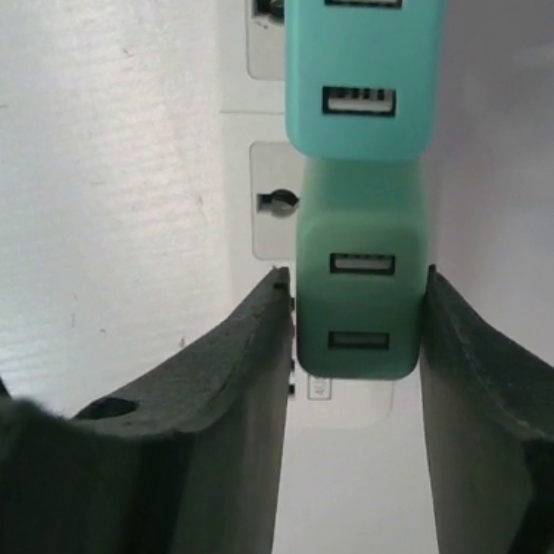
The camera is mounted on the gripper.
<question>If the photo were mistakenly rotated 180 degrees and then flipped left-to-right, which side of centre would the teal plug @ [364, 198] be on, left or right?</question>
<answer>Right.</answer>
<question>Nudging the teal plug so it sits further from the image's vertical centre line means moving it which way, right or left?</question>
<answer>Right.</answer>
